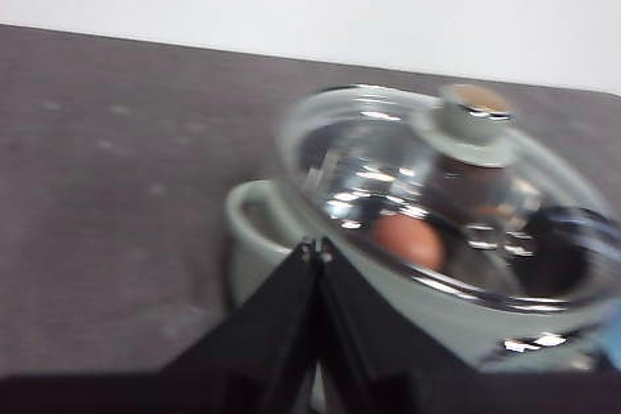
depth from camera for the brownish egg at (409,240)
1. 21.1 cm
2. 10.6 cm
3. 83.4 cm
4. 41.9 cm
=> 4. 41.9 cm
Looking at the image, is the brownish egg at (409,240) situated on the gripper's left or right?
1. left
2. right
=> 2. right
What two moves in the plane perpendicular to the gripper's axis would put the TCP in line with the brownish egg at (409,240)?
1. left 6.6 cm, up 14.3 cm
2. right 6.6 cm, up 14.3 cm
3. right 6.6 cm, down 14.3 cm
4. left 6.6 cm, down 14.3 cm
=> 3. right 6.6 cm, down 14.3 cm
